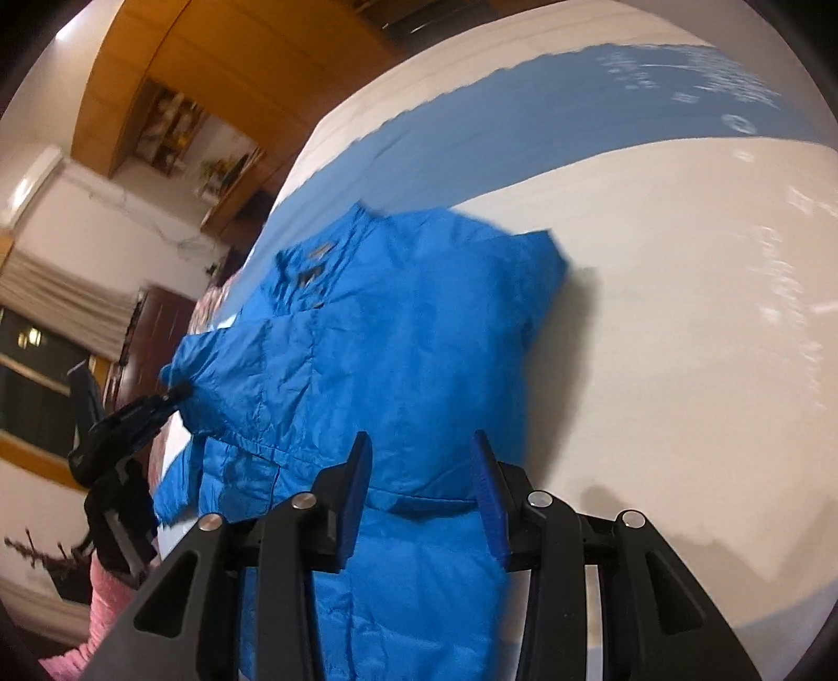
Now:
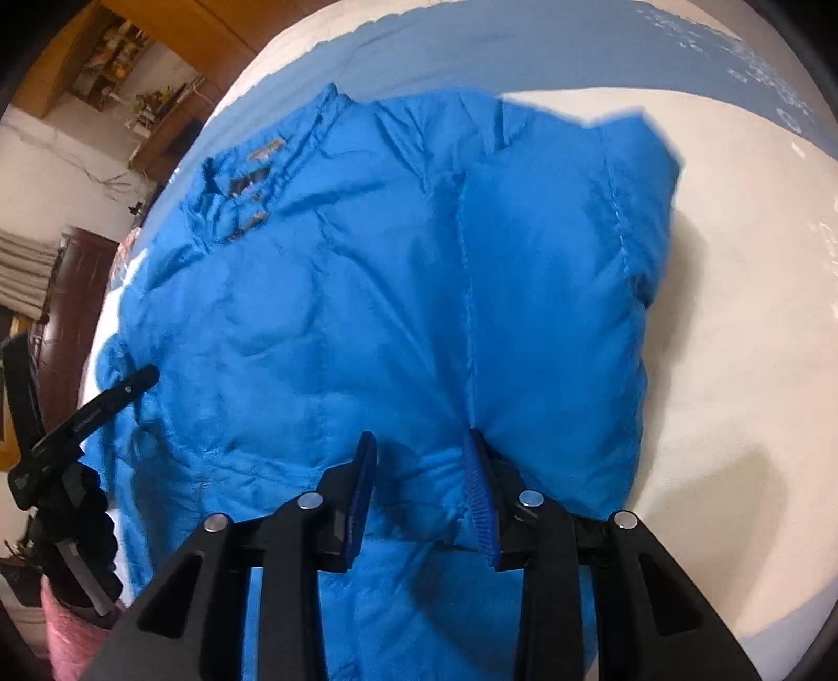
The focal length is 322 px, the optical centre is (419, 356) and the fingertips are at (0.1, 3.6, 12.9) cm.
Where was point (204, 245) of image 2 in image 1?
[282, 321]
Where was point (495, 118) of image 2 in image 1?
[451, 232]
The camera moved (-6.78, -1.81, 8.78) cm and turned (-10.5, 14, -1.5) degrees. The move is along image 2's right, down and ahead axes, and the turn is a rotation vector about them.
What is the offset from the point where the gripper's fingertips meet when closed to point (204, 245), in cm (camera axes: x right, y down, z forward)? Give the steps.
Match in image 1: (282, 321)
Lens distortion: too large to triangulate
Estimated depth ≈ 21.2 cm
Right of the camera ≈ -17.9 cm
Down from the camera ≈ -9.2 cm
Offset = (right, down, depth) − fingertips = (-17.9, -9.2, 21.2) − (0.1, 3.6, 12.9) = (-18.0, -12.8, 8.3) cm
Would closing now pinch that exact spot? no
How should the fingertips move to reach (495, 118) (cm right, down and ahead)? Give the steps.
Match in image 1: (451, 232)
Lens distortion: too large to triangulate
Estimated depth ≈ 12.9 cm
Right of the camera ≈ 3.9 cm
Down from the camera ≈ -12.3 cm
Offset = (right, down, depth) − fingertips = (3.9, -12.3, 12.9) − (0.1, 3.6, 12.9) = (3.8, -15.9, 0.0) cm
Would closing now pinch that exact spot? no
